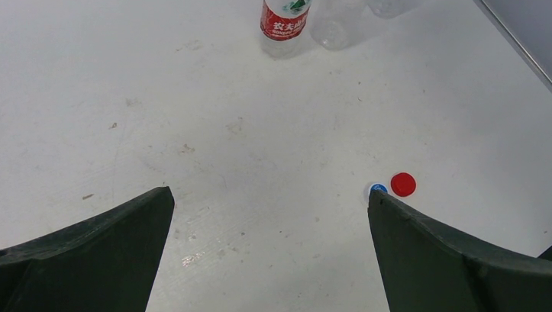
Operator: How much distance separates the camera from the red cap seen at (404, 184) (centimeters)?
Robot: 44.3 cm from the camera.
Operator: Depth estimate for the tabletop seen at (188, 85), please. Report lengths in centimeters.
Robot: It's roughly 45.3 cm from the lens.
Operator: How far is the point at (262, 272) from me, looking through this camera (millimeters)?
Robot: The camera is 384 mm from the point at (262, 272).
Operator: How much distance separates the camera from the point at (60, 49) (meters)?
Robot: Close to 0.442 m.
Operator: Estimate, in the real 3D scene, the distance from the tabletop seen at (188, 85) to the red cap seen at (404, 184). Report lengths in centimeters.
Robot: Best guess: 32.2 cm.
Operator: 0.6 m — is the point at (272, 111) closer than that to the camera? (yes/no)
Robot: Yes
